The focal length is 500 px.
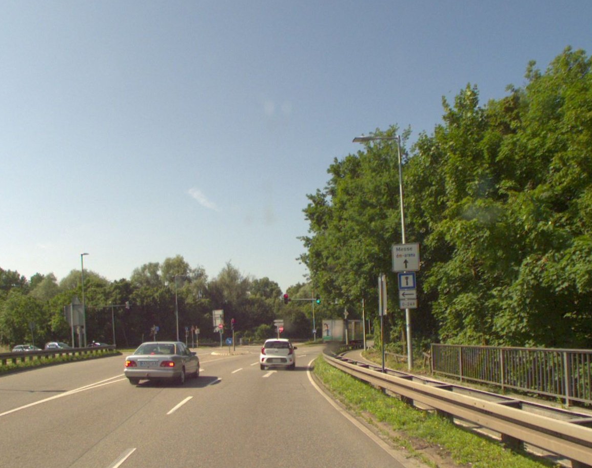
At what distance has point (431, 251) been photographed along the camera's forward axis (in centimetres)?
2080

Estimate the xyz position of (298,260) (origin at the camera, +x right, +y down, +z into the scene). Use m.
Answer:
(0.03, 1.83, 34.22)

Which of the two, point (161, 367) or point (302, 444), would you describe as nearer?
point (302, 444)

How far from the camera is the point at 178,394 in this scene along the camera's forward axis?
1303 cm

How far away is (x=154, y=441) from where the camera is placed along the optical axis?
22.5ft

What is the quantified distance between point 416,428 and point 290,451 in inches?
84.3

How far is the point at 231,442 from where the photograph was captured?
6.89 m

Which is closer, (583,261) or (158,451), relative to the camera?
(158,451)

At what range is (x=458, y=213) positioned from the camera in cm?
1365

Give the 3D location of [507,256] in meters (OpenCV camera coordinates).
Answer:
(4.91, 0.63, 12.64)

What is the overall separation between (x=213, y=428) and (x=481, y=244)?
26.7 feet

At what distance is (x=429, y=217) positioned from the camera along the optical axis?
19389mm

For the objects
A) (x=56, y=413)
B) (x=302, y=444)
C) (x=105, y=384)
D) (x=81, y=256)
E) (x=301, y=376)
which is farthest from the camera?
(x=81, y=256)

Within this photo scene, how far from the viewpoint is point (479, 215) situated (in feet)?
48.5

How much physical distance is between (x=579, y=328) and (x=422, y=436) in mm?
7436

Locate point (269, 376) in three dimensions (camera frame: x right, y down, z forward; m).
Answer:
(-1.15, 5.79, 19.94)

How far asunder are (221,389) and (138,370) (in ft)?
8.54

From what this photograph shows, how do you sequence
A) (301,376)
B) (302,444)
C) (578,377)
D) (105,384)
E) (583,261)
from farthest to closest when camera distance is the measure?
1. (301,376)
2. (105,384)
3. (583,261)
4. (578,377)
5. (302,444)

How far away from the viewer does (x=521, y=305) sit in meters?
12.2

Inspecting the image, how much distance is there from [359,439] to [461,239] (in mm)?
6819

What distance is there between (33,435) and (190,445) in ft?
9.05

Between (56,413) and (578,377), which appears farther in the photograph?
(578,377)

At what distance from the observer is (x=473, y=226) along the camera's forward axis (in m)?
13.0
